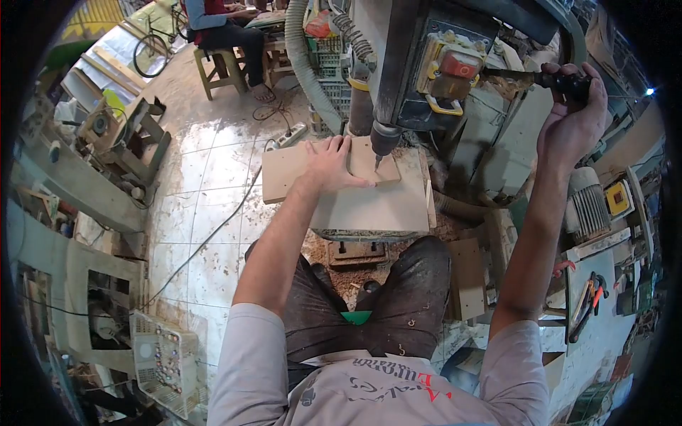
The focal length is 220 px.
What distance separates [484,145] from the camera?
86.5 cm

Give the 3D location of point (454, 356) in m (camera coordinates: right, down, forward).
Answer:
(0.511, 0.636, 0.756)

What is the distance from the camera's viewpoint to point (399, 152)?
496mm

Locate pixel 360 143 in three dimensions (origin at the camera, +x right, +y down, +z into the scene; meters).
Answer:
(0.040, -0.169, 0.476)

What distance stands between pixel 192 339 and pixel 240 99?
1.473 m

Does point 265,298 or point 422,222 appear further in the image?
point 422,222

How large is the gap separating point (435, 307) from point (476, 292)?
324mm

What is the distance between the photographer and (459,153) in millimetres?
926

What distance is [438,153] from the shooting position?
1007 mm

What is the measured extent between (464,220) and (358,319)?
27.15 inches

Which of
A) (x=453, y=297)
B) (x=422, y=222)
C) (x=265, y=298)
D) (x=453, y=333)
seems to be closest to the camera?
(x=265, y=298)

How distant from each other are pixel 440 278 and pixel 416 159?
304 millimetres

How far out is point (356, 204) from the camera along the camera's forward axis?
454 millimetres

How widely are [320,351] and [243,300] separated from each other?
0.245m

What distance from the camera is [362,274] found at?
0.883 m

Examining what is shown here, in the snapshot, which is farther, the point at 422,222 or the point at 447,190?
the point at 447,190

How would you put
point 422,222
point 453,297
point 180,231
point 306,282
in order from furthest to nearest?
point 180,231, point 453,297, point 306,282, point 422,222

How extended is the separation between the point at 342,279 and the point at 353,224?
494mm

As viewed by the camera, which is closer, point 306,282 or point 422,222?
point 422,222

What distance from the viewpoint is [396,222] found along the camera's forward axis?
437 mm

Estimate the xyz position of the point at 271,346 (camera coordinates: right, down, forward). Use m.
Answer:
(-0.083, 0.151, 0.216)

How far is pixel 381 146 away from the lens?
1.134ft

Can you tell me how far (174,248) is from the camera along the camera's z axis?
88.2cm
